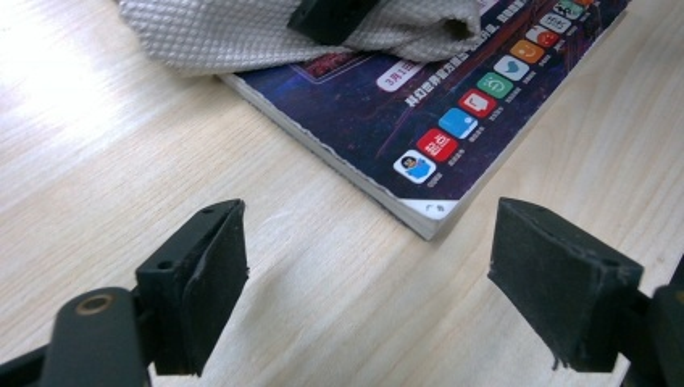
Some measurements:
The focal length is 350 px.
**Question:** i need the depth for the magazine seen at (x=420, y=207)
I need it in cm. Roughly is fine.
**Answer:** Somewhere near 12 cm.

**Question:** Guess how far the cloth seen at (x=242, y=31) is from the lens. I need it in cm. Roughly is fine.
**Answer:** Roughly 14 cm.

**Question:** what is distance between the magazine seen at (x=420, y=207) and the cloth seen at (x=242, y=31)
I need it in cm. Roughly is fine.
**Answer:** 10 cm

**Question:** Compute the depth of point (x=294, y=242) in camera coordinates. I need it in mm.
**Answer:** I'd say 125 mm.

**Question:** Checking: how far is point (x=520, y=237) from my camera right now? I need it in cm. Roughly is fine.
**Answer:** Close to 8 cm.

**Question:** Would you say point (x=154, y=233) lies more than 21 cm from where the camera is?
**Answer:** nope

